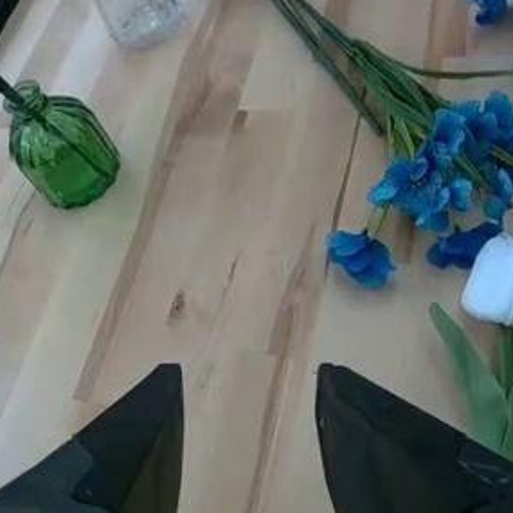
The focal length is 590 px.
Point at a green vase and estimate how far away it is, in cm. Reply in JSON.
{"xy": [67, 155], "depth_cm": 38.5}
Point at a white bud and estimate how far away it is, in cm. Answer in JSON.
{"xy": [503, 288], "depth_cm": 26.7}
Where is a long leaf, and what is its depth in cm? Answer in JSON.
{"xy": [483, 389], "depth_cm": 26.0}
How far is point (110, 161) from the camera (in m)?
0.411
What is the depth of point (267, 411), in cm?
30.4
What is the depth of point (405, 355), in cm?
29.4
